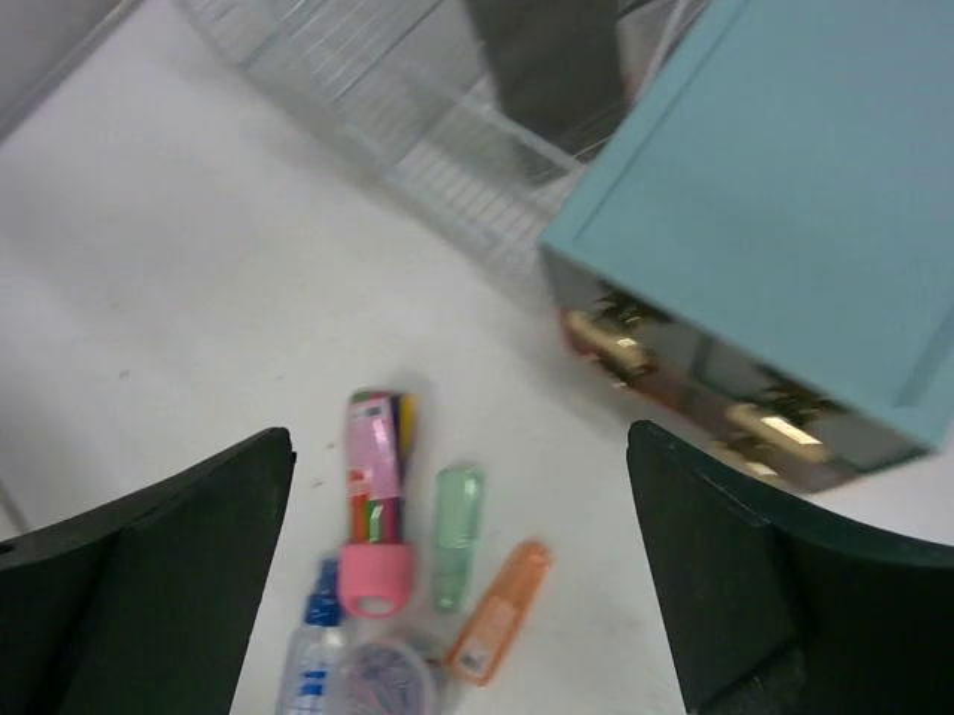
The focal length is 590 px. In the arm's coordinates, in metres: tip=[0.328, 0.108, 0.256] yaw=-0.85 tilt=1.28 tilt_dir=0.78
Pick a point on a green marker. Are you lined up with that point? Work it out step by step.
Green marker: at (458, 483)
Where the gripper would land if lowered straight down: (543, 537)
Gap right in the image ≈ -0.050 m
Gap up in the image ≈ 0.033 m
Image right, in the arm's axes = (cos(yaw), sin(yaw)) = (cos(-0.85), sin(-0.85)) = (0.660, -0.751)
Image up, in the arm's axes = (-sin(yaw), cos(yaw)) = (0.751, 0.660)
Move = gap right × image right + gap up × image up = -0.050 × (0.660, -0.751) + 0.033 × (0.751, 0.660) = (-0.008, 0.059) m
Goal = tip + move = (0.328, 0.108) + (-0.008, 0.059) = (0.320, 0.167) m
Distance to move = √((-0.008)² + 0.059²) = 0.060 m
Lined up (within 0.02 m)? 0.060 ≥ 0.02, so no
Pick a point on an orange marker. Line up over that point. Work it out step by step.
Orange marker: at (492, 629)
Where the gripper would land if lowered straight down: (543, 537)
Gap right in the image ≈ -0.031 m
Gap up in the image ≈ -0.050 m
Image right, in the arm's axes = (cos(yaw), sin(yaw)) = (cos(-0.85), sin(-0.85)) = (0.660, -0.751)
Image up, in the arm's axes = (-sin(yaw), cos(yaw)) = (0.751, 0.660)
Move = gap right × image right + gap up × image up = -0.031 × (0.660, -0.751) + (-0.050) × (0.751, 0.660) = (-0.058, -0.010) m
Goal = tip + move = (0.328, 0.108) + (-0.058, -0.010) = (0.270, 0.098) m
Distance to move = √((-0.058)² + (-0.010)²) = 0.059 m
Lined up before moving (within 0.02 m)? 0.059 ≥ 0.02, so no
